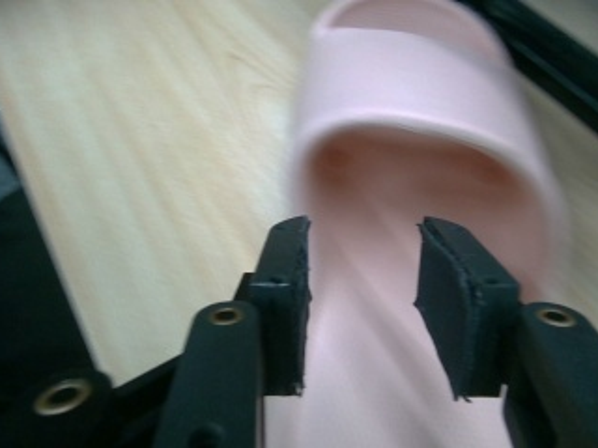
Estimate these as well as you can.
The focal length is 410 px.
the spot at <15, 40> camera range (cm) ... 27.0
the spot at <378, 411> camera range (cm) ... 14.8
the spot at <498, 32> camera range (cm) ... 21.5
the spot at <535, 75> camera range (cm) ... 20.4
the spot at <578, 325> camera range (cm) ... 6.4
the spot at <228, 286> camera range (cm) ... 17.8
